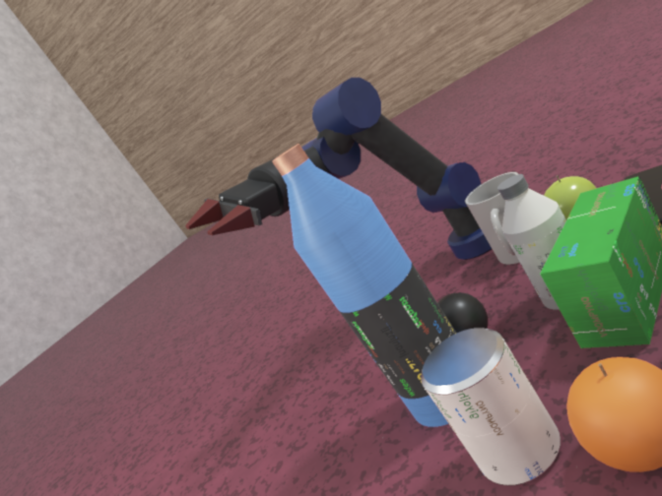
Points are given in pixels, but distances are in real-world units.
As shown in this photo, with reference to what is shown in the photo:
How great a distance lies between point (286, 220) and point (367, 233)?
1.789m

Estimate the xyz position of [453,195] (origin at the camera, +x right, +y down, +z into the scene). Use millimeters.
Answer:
(186, -80, 759)

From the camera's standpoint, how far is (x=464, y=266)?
2.619 feet

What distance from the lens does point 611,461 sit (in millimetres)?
331

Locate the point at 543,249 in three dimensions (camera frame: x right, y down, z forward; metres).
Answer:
(0.227, 0.001, 0.528)

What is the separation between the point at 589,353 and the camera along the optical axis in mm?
472

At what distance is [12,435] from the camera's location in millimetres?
1696

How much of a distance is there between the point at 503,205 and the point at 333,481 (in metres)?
0.407

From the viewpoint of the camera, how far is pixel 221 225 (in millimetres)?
602

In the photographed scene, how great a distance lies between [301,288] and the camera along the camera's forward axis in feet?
3.987

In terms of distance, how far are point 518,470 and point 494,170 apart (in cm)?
85.0

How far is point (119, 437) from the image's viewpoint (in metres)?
1.068

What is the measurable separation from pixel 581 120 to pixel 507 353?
34.61 inches

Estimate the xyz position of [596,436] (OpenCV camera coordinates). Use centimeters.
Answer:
(17.9, 12.7, 33.1)

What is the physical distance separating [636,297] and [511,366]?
0.510 ft

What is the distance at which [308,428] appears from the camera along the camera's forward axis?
2.169 ft

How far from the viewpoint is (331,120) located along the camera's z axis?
700mm

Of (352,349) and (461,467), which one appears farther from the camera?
(352,349)

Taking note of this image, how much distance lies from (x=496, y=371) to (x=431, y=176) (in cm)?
44.3
